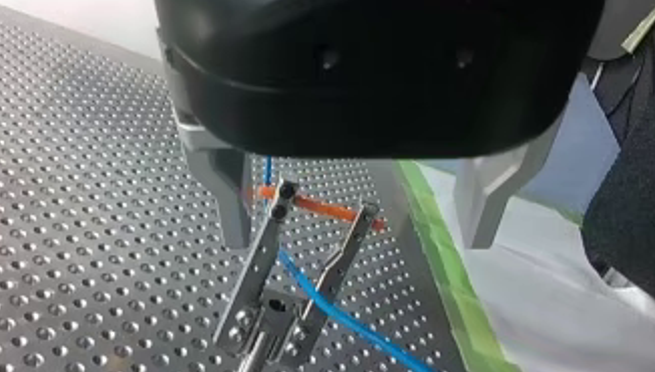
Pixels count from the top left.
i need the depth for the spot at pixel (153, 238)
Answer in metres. 0.432 m
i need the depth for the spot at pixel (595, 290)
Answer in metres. 0.738 m
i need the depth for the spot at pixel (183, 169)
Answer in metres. 0.541 m
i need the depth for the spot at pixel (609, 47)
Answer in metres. 1.256 m
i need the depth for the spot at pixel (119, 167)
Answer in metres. 0.497 m
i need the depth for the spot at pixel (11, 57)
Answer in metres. 0.615 m
